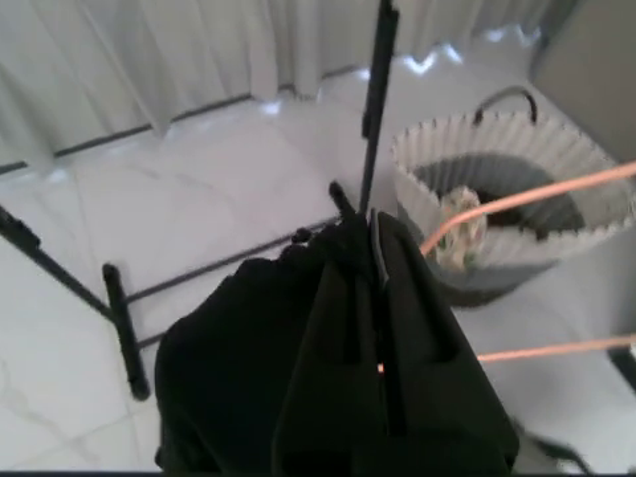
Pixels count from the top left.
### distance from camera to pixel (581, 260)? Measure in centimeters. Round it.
131 centimeters

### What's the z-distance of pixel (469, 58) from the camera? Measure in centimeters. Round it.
177 centimeters

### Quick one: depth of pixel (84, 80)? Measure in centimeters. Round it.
133 centimeters

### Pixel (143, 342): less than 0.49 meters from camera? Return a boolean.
False

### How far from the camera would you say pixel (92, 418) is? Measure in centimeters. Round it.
108 centimeters

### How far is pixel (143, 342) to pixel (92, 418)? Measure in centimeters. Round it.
21 centimeters

